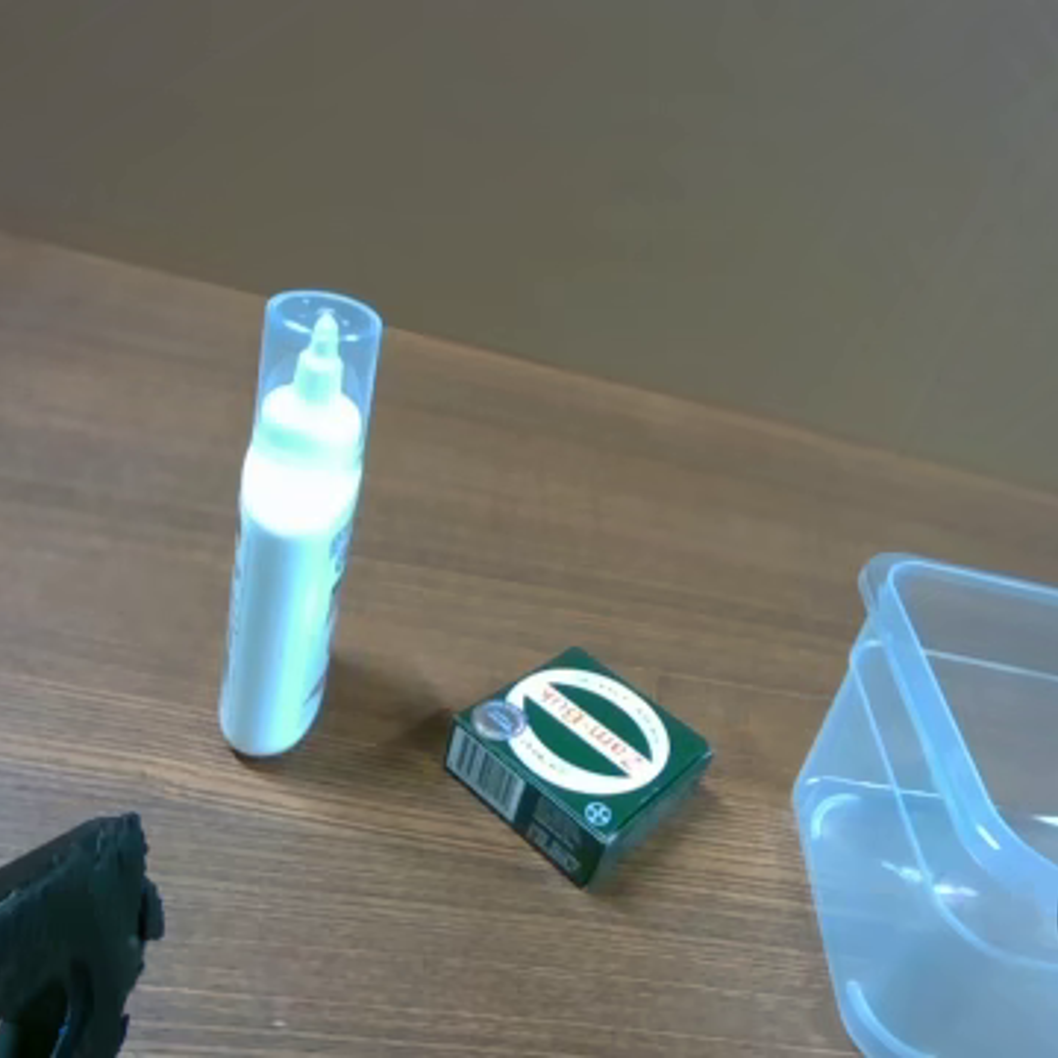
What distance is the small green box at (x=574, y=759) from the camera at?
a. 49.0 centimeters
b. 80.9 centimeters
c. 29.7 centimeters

c

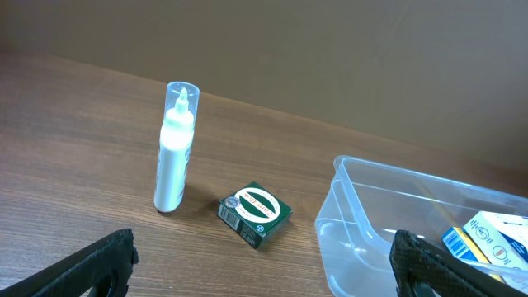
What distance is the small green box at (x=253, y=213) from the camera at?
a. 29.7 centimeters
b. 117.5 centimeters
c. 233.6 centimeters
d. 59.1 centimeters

a

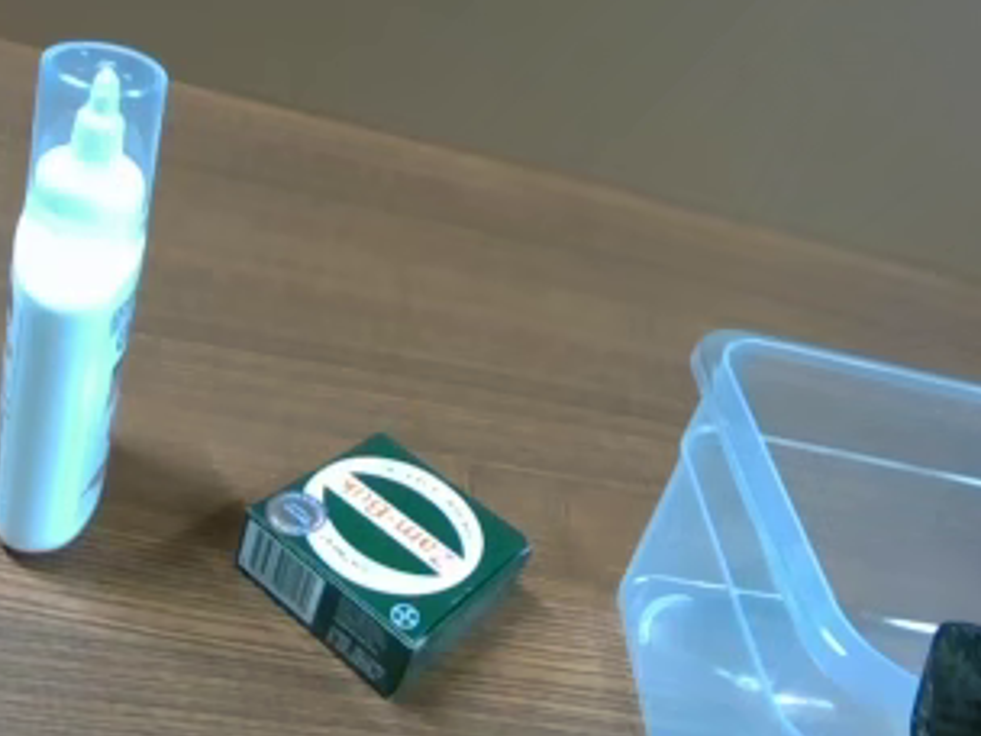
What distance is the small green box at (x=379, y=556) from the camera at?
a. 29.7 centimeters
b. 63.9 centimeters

a

